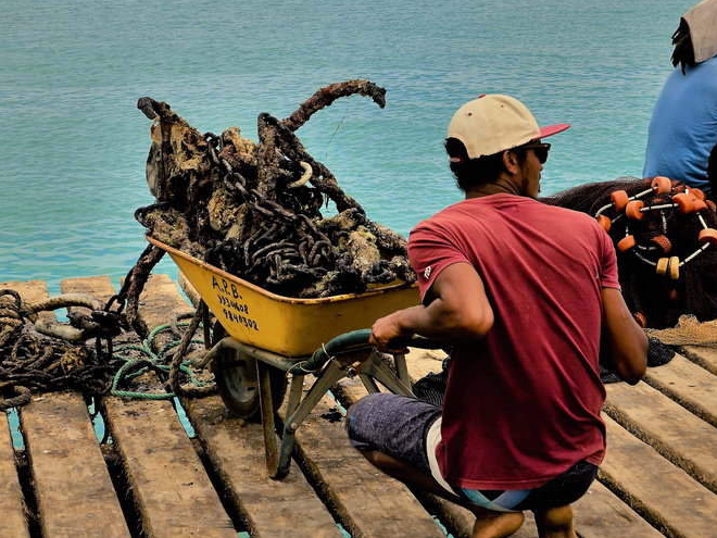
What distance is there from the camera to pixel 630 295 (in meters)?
5.62

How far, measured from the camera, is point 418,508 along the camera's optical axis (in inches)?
152

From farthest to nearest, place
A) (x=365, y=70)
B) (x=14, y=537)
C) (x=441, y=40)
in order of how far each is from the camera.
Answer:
(x=441, y=40) > (x=365, y=70) > (x=14, y=537)

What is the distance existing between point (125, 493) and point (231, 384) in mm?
573

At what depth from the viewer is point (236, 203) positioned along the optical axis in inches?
174

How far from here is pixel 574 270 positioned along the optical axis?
120 inches

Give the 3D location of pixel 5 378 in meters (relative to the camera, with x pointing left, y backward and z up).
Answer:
(1.37, -4.82, -0.43)

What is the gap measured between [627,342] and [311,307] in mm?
987

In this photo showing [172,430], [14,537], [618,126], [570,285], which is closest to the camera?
[570,285]

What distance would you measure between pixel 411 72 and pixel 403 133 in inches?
259

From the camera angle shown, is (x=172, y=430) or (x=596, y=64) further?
(x=596, y=64)

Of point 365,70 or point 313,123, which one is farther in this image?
point 365,70

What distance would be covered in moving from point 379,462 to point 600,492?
0.88m

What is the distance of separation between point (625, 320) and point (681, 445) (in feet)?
4.43

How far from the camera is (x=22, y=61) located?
25.0 metres

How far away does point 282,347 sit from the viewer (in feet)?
12.8

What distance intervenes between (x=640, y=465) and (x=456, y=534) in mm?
788

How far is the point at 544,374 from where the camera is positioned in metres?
3.09

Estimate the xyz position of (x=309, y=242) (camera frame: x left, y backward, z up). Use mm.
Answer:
(164, -4085, 87)

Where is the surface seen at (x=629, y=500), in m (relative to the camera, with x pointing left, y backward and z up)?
(-0.83, -3.97, -0.71)

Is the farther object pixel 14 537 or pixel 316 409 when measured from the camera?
pixel 316 409

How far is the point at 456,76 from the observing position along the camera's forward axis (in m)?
22.2

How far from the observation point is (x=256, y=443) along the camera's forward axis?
14.4 feet
